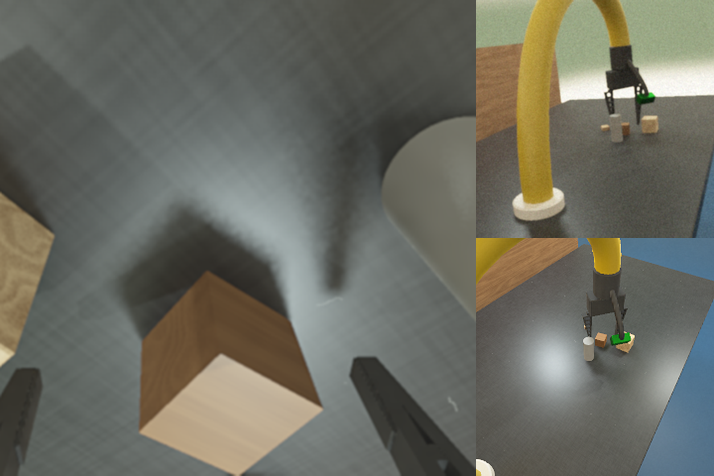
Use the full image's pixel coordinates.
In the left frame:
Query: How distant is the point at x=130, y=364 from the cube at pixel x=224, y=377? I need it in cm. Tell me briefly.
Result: Best guess: 4.5 cm.
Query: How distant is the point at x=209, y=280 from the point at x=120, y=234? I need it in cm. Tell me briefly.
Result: Best guess: 2.4 cm.
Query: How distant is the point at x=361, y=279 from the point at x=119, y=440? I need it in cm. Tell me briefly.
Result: Best guess: 9.1 cm.
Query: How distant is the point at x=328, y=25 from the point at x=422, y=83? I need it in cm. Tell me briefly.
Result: Best guess: 2.4 cm.
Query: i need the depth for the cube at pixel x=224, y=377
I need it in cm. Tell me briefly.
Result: Roughly 10.2 cm from the viewpoint.
